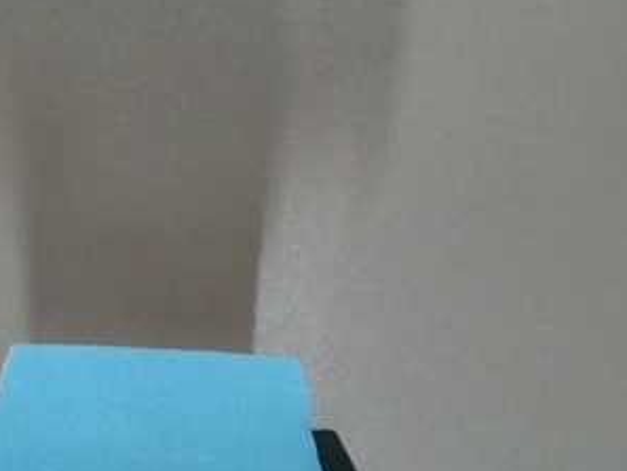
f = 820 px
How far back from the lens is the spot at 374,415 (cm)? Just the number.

24.0

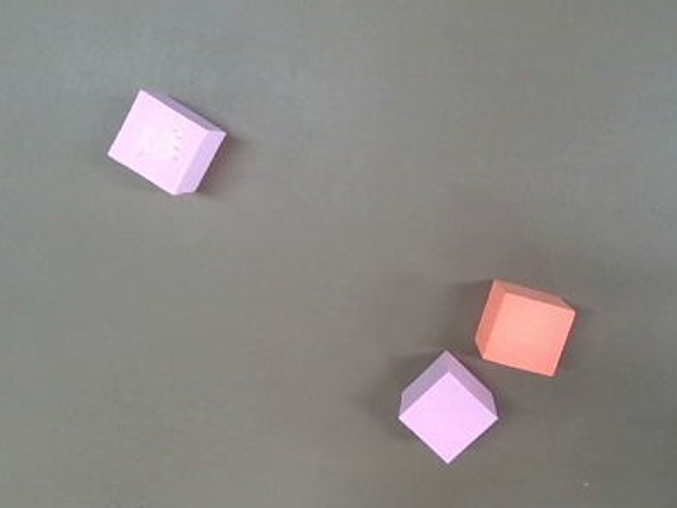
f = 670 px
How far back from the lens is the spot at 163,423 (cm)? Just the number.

65.4

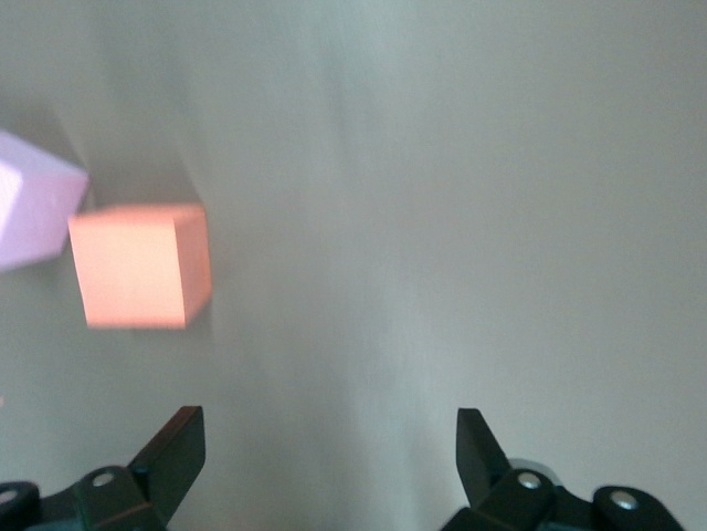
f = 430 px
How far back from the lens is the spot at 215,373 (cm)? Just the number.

32.9

